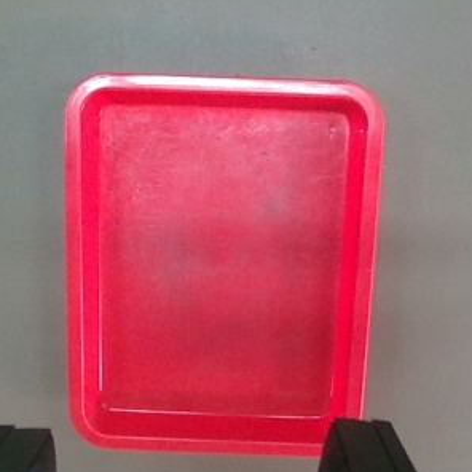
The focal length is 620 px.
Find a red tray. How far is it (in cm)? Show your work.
Pixel: (222, 196)
Opposite edges: (211, 449), (226, 78)
Apparent span = sqrt((226 - 211)**2 + (449 - 78)**2) = 371 px
Actual span ~ 33.1 cm
Distance = focal length * actual span / apparent span = 620 * 33.1 / 371 = 55.3 cm
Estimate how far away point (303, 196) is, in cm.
54.9
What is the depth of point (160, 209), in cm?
55.4
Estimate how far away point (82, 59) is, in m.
0.536
